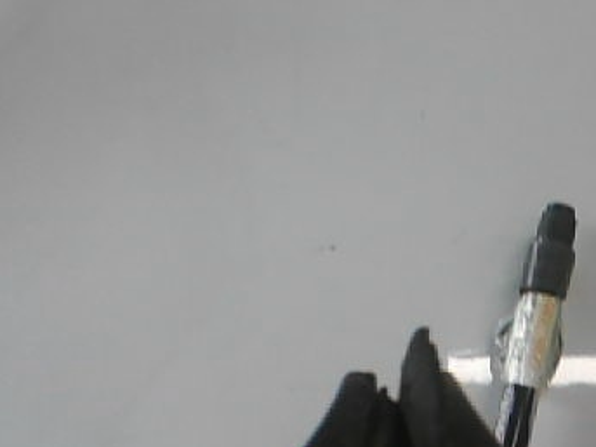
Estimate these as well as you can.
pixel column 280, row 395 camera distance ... 370 mm
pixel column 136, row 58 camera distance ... 413 mm
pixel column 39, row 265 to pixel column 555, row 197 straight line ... 232 mm
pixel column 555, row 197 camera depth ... 380 mm
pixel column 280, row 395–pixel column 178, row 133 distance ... 129 mm
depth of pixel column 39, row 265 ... 393 mm
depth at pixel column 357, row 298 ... 377 mm
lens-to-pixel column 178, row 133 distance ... 403 mm
